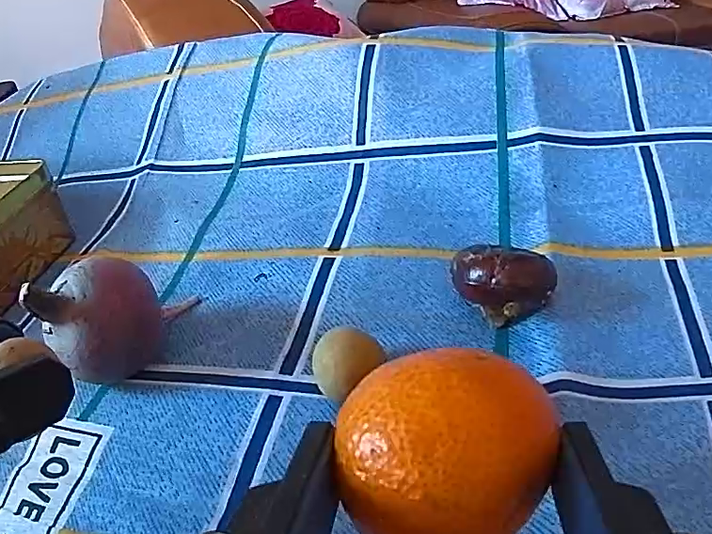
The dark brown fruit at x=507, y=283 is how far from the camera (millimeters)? Approximately 204 millimeters
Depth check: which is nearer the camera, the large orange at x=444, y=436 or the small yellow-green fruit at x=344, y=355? The large orange
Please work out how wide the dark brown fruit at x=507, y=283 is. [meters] Approximately 0.034 meters
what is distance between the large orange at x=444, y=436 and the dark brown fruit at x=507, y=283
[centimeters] Approximately 11.4 centimeters
